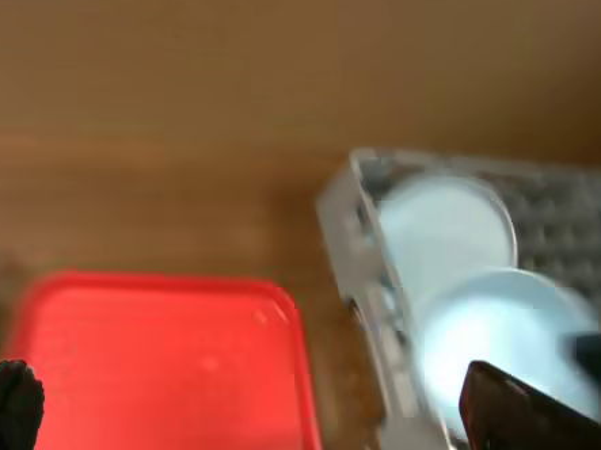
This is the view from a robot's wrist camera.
I'd like the distance from the camera to the point at <342, 313>. Answer: About 55.7 cm.
Which one is farther, camera-wise: the point at <143, 185> or the point at <19, 397>? Answer: The point at <143, 185>.
camera to the point at <390, 244> distance pls Answer: About 54.4 cm.
What's the depth of the point at <246, 260> in this frame? Answer: About 55.1 cm.
